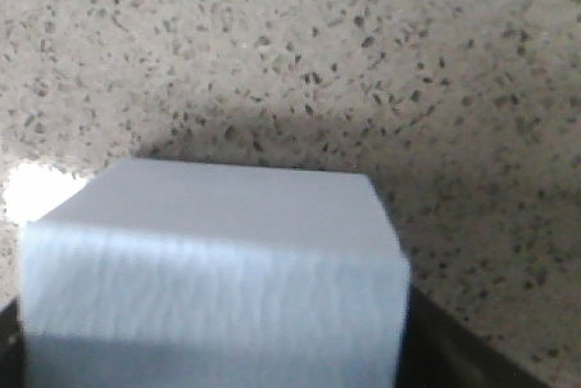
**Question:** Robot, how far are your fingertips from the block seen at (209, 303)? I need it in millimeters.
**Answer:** about 22 mm

